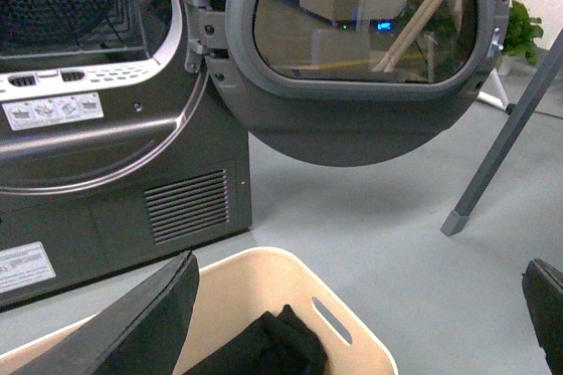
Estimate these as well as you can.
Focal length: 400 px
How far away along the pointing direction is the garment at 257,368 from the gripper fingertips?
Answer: 23.4 centimeters.
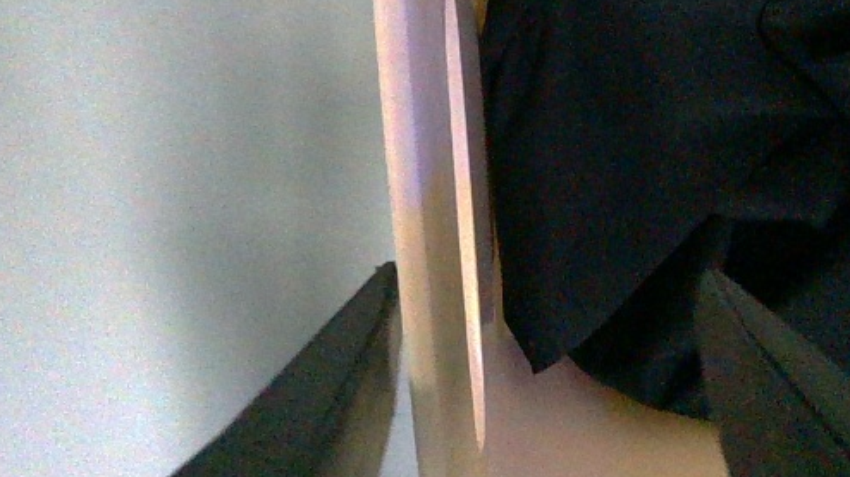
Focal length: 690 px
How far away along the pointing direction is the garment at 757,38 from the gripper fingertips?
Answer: 14.1 centimeters.
